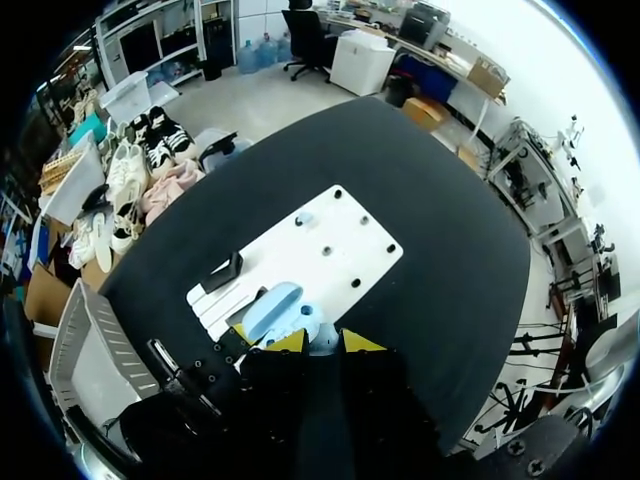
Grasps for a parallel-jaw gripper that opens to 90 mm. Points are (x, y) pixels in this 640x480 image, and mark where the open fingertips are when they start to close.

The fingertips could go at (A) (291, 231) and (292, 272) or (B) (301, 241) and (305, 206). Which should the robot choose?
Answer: B

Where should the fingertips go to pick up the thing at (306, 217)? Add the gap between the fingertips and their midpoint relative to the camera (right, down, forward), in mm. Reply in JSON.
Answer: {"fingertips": [[290, 220], [314, 225]], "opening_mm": 36, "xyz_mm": [-32, -41, 305]}

